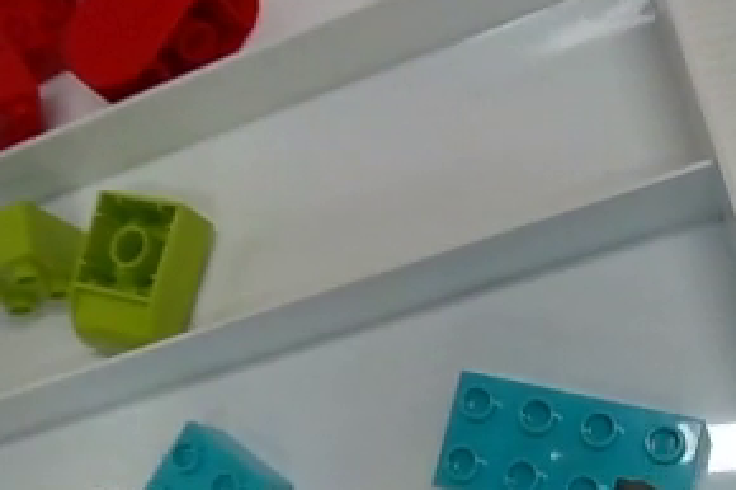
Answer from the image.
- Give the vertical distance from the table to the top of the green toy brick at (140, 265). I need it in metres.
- 0.028 m
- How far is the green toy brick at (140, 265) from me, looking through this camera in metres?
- 0.302 m
